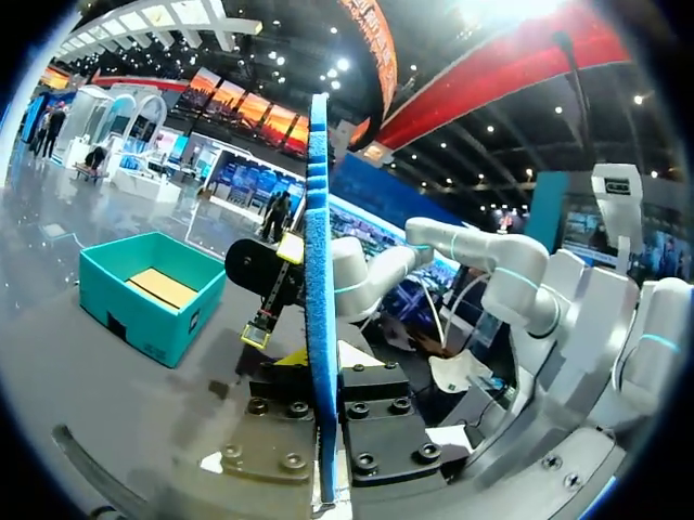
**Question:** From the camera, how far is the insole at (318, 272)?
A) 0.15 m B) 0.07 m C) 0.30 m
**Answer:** B) 0.07 m

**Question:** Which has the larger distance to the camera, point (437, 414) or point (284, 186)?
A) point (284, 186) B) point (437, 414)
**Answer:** A) point (284, 186)

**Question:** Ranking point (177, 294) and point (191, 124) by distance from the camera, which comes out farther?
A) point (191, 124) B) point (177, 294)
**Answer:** A) point (191, 124)

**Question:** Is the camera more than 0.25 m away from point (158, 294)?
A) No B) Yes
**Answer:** B) Yes

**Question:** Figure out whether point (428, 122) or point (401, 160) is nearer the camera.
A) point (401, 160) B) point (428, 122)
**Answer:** B) point (428, 122)

